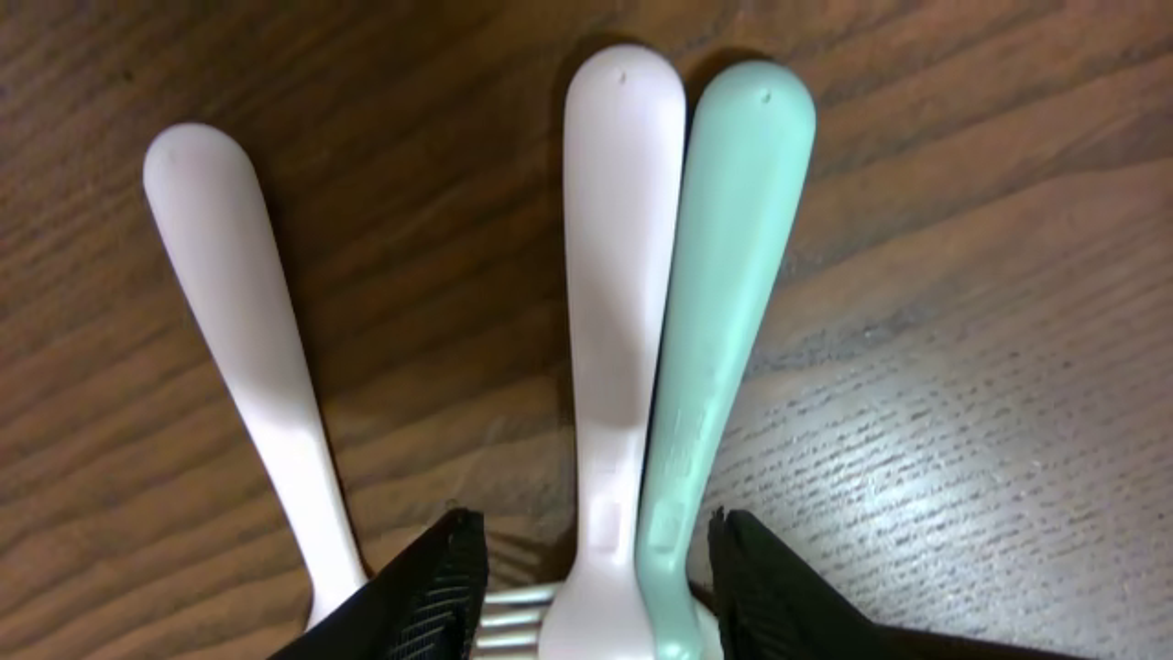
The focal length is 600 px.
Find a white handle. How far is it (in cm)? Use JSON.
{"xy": [625, 98], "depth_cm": 10.4}
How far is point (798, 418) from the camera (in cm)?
12.6
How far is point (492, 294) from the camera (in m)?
0.122
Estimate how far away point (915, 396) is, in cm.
12.4
